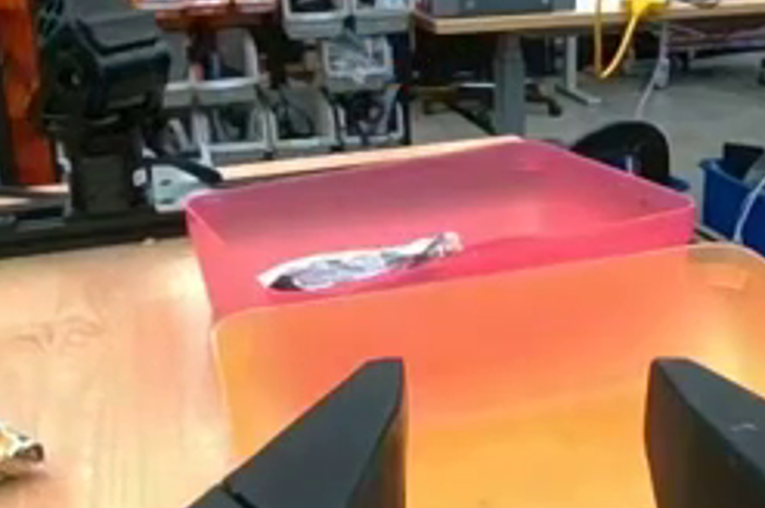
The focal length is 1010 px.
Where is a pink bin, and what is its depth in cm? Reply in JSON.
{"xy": [540, 205], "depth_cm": 70.0}
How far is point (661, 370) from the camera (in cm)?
10.5
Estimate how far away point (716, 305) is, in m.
0.49
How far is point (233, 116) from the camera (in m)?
2.37
